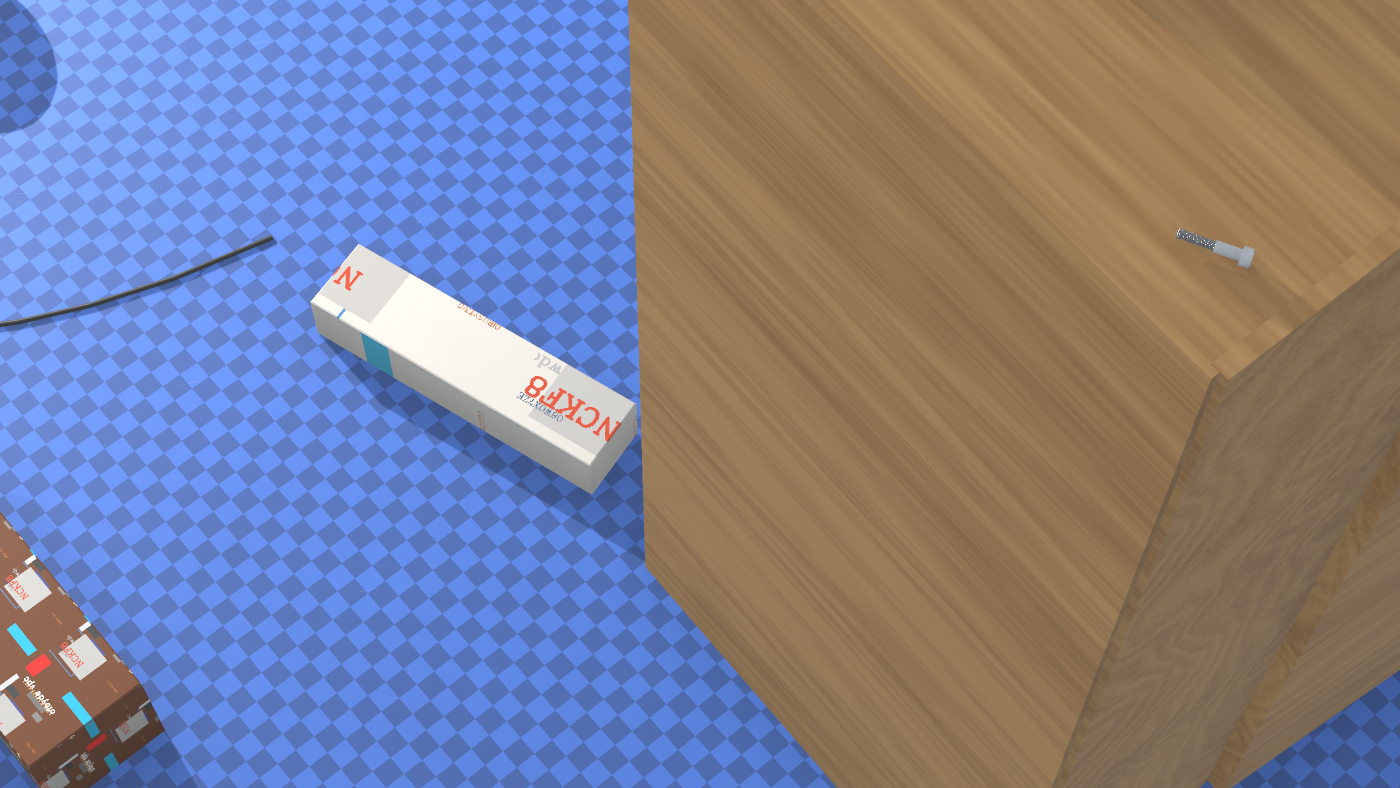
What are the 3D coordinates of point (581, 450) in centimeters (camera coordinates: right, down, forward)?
(-6.6, 3.1, 140.5)

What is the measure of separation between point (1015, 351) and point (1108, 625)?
12.9cm

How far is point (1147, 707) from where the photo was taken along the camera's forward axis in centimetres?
106.7

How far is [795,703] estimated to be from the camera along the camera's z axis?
4.345 ft

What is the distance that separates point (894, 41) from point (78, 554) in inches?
29.92

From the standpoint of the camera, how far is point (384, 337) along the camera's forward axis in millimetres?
1438

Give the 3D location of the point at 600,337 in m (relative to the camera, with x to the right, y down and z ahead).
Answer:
(-0.058, -0.033, 1.482)

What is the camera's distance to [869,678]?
119.5cm

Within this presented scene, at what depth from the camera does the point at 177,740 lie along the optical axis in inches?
53.68

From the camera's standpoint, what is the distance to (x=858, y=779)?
1310 mm

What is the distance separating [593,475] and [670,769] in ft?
0.57

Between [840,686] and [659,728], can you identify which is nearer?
[840,686]

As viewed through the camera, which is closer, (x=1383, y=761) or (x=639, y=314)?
(x=639, y=314)

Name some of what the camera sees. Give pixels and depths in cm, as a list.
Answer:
- bolt (1219, 247): 76.7 cm

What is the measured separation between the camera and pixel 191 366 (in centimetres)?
147.1

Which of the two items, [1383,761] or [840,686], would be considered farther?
[1383,761]

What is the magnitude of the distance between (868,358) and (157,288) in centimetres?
66.0

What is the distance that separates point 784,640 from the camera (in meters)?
1.27
